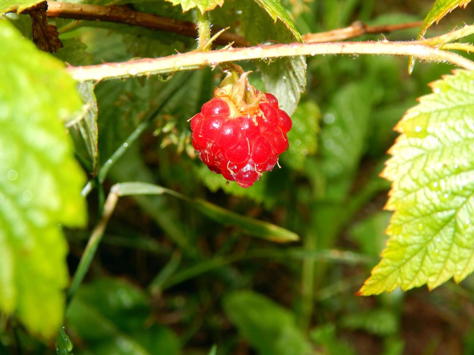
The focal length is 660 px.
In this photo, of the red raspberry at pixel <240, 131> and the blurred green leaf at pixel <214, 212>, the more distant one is the blurred green leaf.
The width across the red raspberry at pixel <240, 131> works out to 1.4 centimetres.
